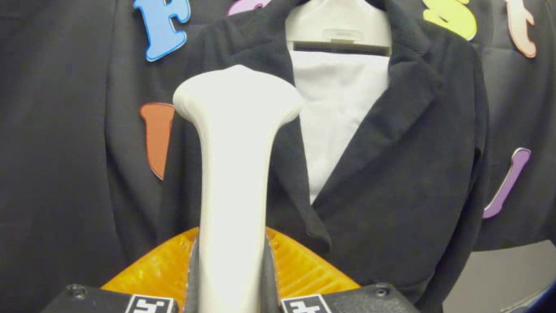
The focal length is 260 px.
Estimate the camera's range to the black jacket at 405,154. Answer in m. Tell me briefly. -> In this image, the depth of the black jacket at 405,154 is roughly 0.261 metres.
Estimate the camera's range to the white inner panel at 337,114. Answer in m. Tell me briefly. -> In this image, the depth of the white inner panel at 337,114 is roughly 0.282 metres.
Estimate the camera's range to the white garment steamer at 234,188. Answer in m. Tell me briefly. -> In this image, the depth of the white garment steamer at 234,188 is roughly 0.125 metres.
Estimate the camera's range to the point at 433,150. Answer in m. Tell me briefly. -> In this image, the depth of the point at 433,150 is roughly 0.254 metres.
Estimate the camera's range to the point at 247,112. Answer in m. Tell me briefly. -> In this image, the depth of the point at 247,112 is roughly 0.142 metres.
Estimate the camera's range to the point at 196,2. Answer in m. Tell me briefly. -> In this image, the depth of the point at 196,2 is roughly 0.677 metres.
